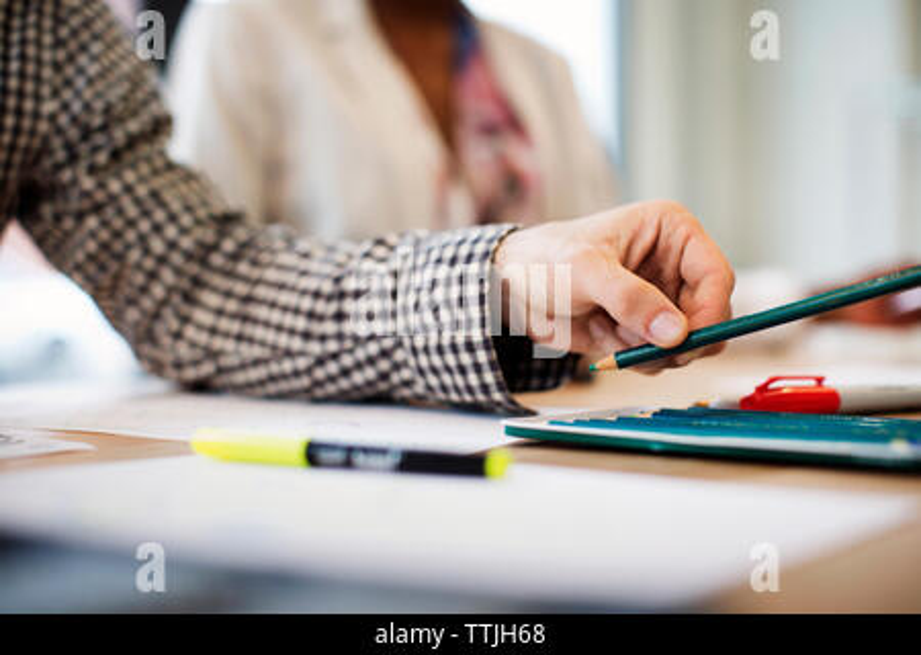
measured depth of the yellow highlighter - 529 mm
depth to the spot at pixel (x=363, y=334) - 767 mm
depth of the spot at pixel (x=29, y=520) - 484 mm
depth of the highlighter cap - 548 mm
shallower of the spot at pixel (x=557, y=439) and the spot at pixel (x=35, y=555) - The spot at pixel (x=35, y=555)
